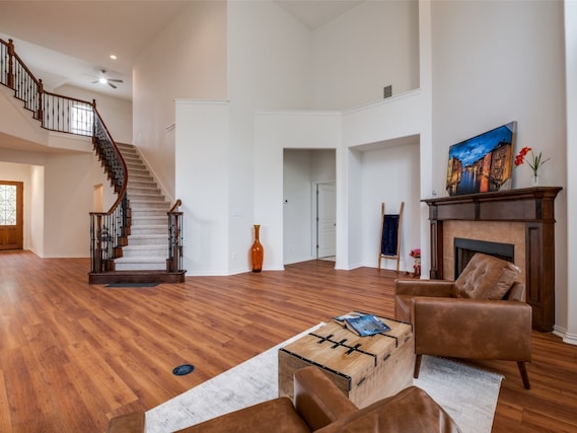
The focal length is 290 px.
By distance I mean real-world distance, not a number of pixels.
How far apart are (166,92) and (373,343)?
26.7ft

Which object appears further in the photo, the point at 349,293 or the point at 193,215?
the point at 193,215

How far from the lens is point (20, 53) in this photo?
871 cm

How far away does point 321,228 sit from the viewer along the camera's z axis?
26.0ft

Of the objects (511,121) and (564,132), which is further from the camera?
(511,121)

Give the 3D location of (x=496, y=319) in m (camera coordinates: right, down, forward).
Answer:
(1.45, 0.72, 2.05)

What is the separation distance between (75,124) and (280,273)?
1019cm

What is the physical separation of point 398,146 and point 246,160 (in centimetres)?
321

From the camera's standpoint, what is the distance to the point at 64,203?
8768 mm

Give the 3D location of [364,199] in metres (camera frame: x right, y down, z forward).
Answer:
(1.75, -0.40, 6.78)

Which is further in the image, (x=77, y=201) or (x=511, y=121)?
(x=77, y=201)

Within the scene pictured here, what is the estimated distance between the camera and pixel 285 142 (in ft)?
20.8

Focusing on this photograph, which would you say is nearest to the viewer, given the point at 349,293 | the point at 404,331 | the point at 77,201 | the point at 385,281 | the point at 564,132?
the point at 404,331

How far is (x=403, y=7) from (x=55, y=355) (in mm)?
7970

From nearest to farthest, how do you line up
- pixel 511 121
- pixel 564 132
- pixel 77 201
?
pixel 564 132 → pixel 511 121 → pixel 77 201

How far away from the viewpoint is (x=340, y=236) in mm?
6354

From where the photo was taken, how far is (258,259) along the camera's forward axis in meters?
6.07

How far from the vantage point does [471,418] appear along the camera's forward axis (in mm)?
1749

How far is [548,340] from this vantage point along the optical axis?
2820 millimetres

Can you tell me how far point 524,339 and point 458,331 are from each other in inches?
16.3

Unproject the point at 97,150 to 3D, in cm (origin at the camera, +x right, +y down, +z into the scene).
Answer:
(-557, -192, 852)

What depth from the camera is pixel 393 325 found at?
6.75ft

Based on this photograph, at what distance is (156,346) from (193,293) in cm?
180
